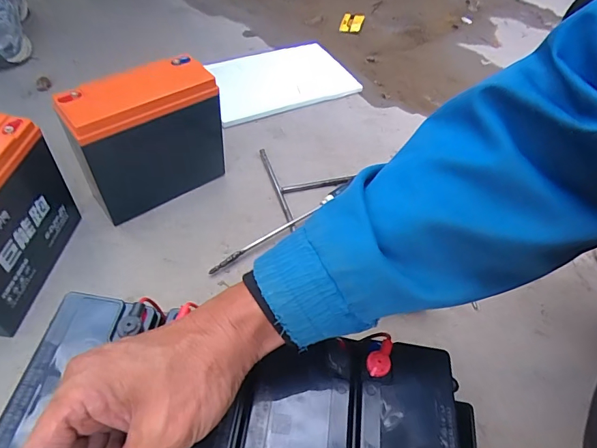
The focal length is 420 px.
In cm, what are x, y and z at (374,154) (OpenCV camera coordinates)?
(13.2, -12.2, 73.5)

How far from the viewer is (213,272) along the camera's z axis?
1.797 feet

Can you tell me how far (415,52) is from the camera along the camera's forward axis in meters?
1.032

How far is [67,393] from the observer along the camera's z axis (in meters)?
0.214

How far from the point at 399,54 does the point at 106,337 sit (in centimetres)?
93.4

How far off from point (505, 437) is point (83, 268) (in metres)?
0.539

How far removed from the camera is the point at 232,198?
636 millimetres

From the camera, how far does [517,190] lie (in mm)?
257

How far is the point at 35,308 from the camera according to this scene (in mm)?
498

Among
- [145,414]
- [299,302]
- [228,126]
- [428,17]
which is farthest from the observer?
[428,17]

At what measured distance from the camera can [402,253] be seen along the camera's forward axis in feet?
0.860

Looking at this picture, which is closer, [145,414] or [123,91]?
[145,414]

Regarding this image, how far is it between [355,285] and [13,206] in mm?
393

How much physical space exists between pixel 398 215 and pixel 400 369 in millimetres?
135

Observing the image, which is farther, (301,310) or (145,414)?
(301,310)

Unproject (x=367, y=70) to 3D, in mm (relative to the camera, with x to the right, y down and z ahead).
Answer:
(155, -346, 950)

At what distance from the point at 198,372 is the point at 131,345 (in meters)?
0.041

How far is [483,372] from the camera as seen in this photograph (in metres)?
0.499

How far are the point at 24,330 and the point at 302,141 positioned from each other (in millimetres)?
491

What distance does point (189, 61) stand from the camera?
54.8 cm

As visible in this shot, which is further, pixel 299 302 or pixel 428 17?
pixel 428 17

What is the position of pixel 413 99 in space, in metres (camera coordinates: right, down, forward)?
(0.249, -0.268, 0.909)

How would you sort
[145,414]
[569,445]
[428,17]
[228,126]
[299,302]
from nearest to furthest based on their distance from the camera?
[145,414], [299,302], [569,445], [228,126], [428,17]
